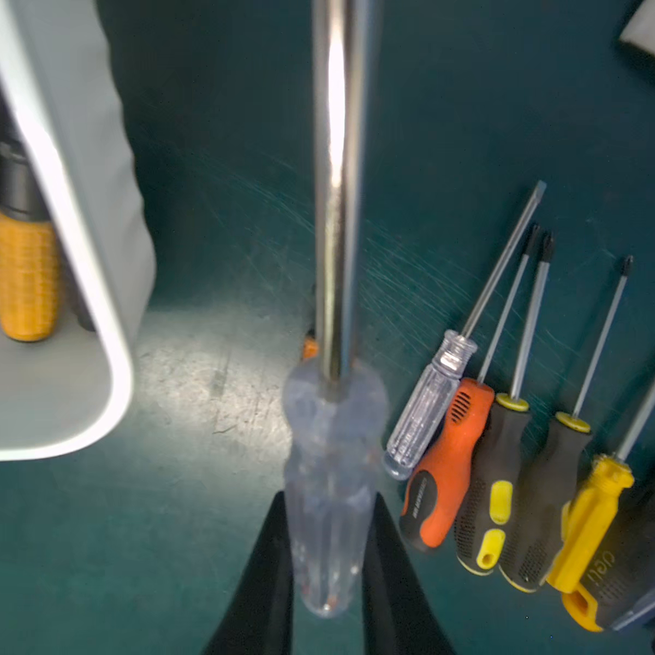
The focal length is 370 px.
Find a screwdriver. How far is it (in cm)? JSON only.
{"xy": [483, 517], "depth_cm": 17.2}
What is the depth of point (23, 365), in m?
0.15
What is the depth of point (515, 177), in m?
0.16
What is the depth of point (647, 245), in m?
0.16
